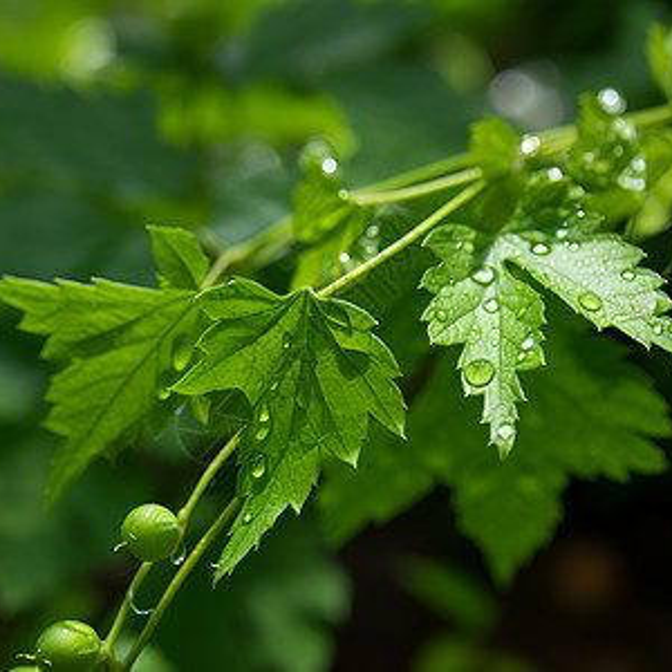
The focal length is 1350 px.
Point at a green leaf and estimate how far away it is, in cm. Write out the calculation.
Position in the image: (292, 393)
Endpoints: (229, 572), (301, 290)
Size in pixels = √((301 − 229)² + (572 − 290)²) = 291 px
Real size ≈ 4.4 cm
Distance = focal length × real size ÷ size in pixels = 1350 × 4.4 ÷ 291 = 20.4 cm
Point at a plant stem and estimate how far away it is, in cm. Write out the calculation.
Position in the image: (184, 525)
Endpoints: (104, 646), (236, 433)
Size in pixels = √((236 − 104)² + (646 − 433)²) = 251 px
Real size ≈ 3.8 cm
Distance = focal length × real size ÷ size in pixels = 1350 × 3.8 ÷ 251 = 20.4 cm
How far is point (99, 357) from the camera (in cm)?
22.2
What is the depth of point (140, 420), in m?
0.221
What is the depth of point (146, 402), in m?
0.221
